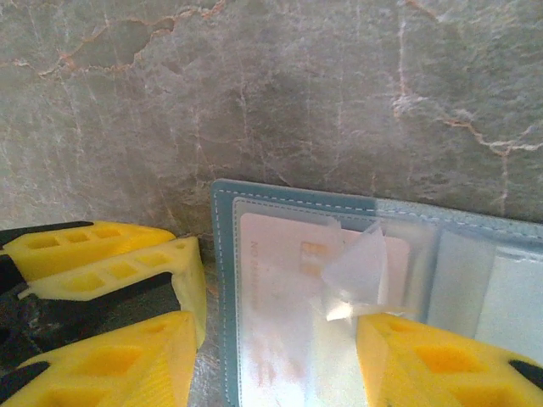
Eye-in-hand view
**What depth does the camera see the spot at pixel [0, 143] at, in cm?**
21.0 centimetres, roughly.

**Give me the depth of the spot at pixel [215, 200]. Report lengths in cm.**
It's roughly 12.8 centimetres from the lens.

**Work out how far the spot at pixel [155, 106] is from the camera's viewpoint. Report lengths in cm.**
Roughly 13.2 centimetres.

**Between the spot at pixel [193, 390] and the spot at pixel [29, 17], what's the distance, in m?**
Somewhere around 0.205 metres.

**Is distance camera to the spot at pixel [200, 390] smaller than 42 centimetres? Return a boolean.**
true

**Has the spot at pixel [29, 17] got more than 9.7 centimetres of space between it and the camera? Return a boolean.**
true

